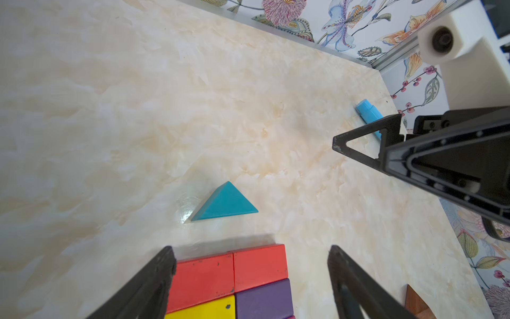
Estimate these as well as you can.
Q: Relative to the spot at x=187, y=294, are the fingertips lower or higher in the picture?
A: Higher.
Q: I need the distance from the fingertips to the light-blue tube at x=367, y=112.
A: About 41.9 cm.
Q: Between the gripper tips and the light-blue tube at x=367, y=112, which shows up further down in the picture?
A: The gripper tips.
